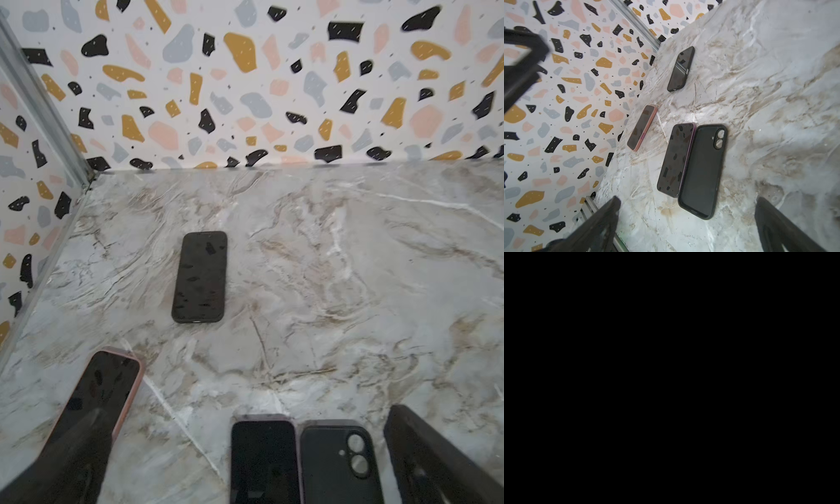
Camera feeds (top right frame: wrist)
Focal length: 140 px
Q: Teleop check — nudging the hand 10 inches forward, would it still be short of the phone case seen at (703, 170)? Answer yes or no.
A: No
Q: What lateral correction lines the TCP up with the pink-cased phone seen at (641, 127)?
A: Left 6 inches
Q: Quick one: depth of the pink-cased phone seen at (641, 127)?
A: 18 inches
